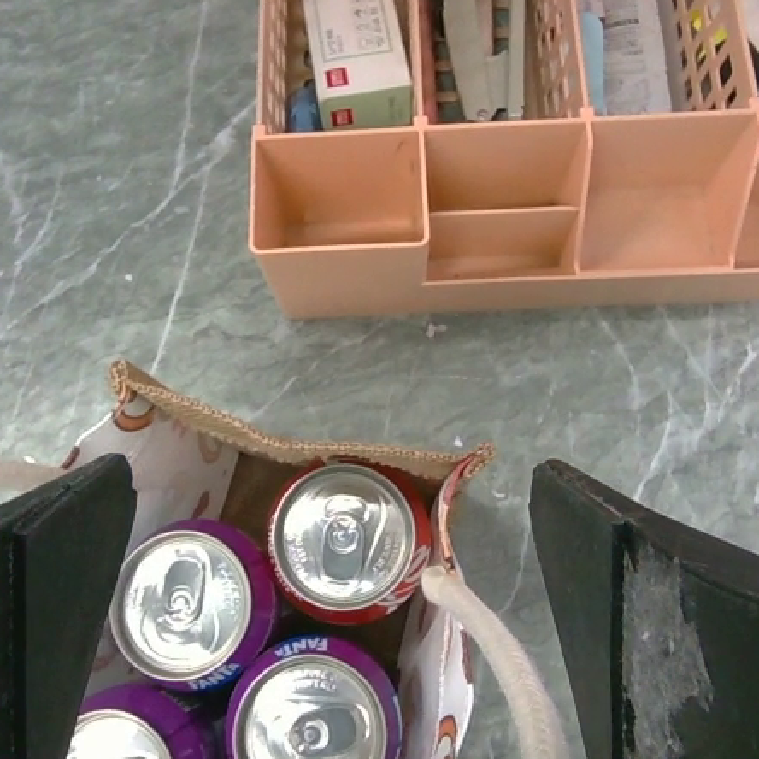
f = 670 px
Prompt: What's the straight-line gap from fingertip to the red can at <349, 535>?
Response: 4.2 inches from the fingertips.

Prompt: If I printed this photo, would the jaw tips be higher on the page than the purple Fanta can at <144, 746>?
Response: Yes.

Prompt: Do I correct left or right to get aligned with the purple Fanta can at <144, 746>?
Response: Left!

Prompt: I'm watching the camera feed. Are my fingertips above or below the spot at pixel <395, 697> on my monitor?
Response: The fingertips appear above the spot at pixel <395, 697> in the shot.

